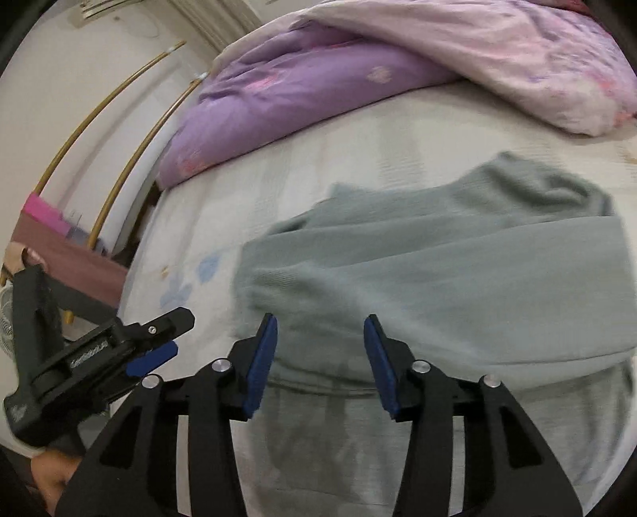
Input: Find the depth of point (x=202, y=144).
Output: 20.0 inches
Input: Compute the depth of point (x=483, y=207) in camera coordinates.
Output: 7.9 inches
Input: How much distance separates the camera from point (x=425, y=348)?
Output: 6.6 inches
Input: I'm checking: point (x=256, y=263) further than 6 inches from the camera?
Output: yes
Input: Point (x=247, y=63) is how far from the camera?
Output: 23.8 inches
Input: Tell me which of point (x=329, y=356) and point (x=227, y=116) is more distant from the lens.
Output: point (x=227, y=116)
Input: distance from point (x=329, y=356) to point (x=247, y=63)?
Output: 34.5 inches
